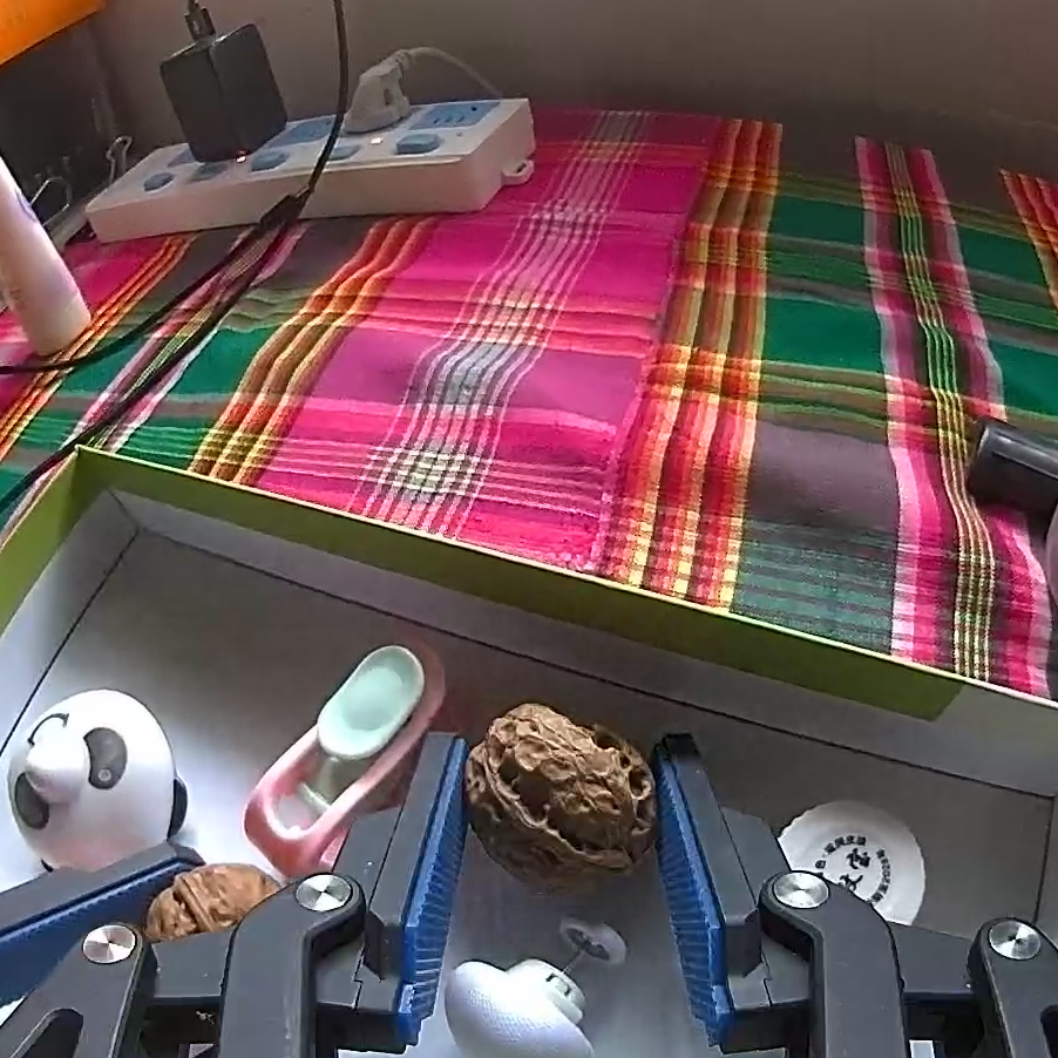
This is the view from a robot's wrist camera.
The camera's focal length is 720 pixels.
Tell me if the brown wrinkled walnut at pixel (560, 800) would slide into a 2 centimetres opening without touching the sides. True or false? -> False.
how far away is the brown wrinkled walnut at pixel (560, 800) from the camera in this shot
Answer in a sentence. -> Along the camera's viewing axis, the brown wrinkled walnut at pixel (560, 800) is 10.2 centimetres out.
